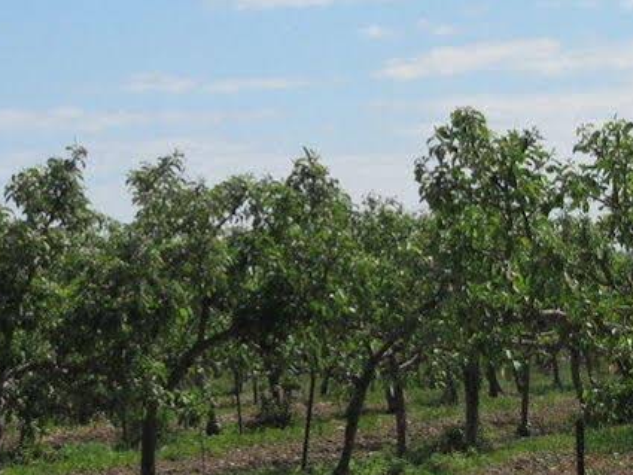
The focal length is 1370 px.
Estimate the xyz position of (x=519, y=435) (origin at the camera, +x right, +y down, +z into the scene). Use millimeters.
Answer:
(6505, 6392, 45400)

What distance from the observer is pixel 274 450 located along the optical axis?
42392mm

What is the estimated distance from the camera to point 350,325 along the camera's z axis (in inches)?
1106

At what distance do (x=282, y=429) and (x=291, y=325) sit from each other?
75.6 feet

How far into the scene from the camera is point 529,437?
44663 mm

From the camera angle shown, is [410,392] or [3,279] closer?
[3,279]

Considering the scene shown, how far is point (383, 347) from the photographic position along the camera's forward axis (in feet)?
119

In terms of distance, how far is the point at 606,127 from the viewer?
17929mm

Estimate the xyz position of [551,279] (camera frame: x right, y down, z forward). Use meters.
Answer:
(3.01, 0.53, 18.00)

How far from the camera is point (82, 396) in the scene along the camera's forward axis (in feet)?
74.3

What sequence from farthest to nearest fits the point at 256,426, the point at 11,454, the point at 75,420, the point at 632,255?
the point at 256,426, the point at 11,454, the point at 75,420, the point at 632,255

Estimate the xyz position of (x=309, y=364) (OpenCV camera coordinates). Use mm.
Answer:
(-157, 2425, 26477)

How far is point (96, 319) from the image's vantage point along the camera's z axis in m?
22.5

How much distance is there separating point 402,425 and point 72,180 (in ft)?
67.5

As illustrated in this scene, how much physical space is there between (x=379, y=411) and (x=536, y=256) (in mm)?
38852

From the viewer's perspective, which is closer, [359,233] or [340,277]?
[340,277]

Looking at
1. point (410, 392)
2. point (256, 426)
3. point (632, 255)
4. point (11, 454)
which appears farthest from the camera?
point (410, 392)

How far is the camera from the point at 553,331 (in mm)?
19187

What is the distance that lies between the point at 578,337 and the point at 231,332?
9358 millimetres

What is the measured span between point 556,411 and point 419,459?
1703 centimetres

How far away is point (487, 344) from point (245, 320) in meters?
7.97

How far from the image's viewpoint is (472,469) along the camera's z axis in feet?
117

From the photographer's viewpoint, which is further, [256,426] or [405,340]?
[256,426]
